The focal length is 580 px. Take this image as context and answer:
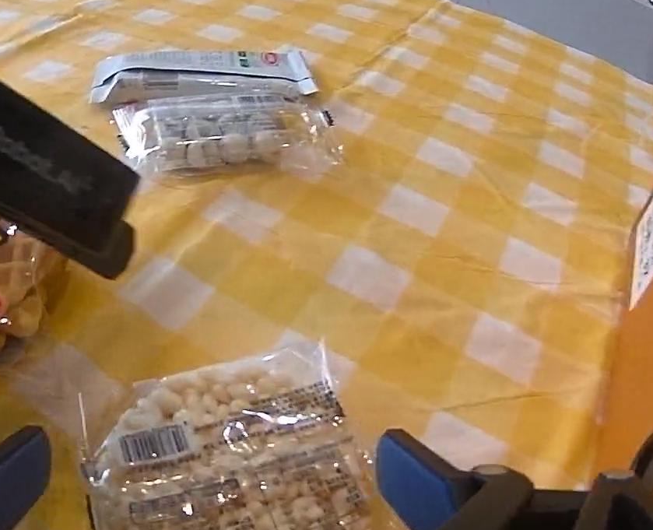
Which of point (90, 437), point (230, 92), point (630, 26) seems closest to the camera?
point (90, 437)

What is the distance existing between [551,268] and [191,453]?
0.19 metres

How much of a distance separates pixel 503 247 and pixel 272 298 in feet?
0.39

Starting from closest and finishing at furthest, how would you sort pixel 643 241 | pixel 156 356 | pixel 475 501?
pixel 475 501 → pixel 156 356 → pixel 643 241

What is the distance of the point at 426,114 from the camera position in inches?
13.83

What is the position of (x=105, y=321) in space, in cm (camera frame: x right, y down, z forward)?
(-8.2, 2.1, 20.8)

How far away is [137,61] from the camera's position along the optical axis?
1.086ft

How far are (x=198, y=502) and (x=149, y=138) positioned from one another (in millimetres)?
189

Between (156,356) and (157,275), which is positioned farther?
(157,275)

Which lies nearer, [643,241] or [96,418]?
[96,418]

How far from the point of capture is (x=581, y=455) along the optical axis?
199 millimetres

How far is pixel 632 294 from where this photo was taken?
245 mm

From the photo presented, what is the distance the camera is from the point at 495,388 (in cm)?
21.5

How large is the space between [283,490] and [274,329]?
0.08m

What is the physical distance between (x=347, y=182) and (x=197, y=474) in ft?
0.58

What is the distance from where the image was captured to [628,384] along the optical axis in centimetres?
19.9

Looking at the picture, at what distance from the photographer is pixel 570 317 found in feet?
0.81

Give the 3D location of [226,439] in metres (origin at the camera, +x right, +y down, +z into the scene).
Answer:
(-0.027, 0.049, 0.158)

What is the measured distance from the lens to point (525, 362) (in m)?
0.23

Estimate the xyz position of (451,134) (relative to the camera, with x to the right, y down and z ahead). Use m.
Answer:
(0.076, -0.078, 0.340)

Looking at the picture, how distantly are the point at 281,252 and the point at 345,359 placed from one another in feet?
0.19

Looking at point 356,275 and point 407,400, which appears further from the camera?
point 356,275

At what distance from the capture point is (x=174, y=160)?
0.890ft
